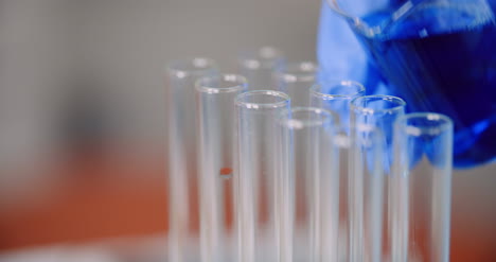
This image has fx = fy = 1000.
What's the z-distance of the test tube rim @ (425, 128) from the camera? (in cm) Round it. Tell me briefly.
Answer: Approximately 27 centimeters.
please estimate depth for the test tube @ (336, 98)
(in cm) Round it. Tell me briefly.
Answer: Looks like 30 centimeters.
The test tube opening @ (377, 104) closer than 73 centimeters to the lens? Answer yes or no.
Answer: yes
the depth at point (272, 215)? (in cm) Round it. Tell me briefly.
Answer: Somewhere near 30 centimeters.
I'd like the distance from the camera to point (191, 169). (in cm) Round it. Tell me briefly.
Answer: Looks like 36 centimeters.
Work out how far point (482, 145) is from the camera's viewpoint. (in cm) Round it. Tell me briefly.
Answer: Approximately 31 centimeters.
